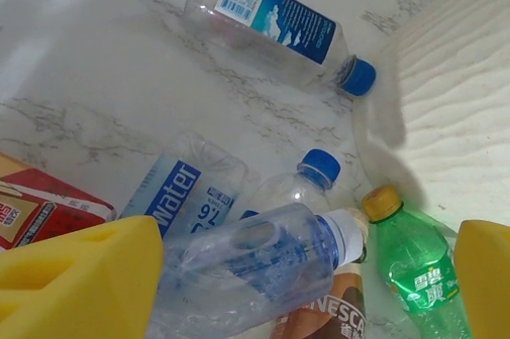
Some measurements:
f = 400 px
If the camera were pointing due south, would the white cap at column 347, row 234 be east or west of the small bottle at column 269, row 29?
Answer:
west
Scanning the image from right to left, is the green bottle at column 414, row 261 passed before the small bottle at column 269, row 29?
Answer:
yes
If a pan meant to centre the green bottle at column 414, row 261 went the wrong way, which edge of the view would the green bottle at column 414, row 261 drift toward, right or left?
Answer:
right
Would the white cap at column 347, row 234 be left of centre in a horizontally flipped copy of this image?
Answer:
yes
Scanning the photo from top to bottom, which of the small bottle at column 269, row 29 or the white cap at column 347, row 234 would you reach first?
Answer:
the small bottle
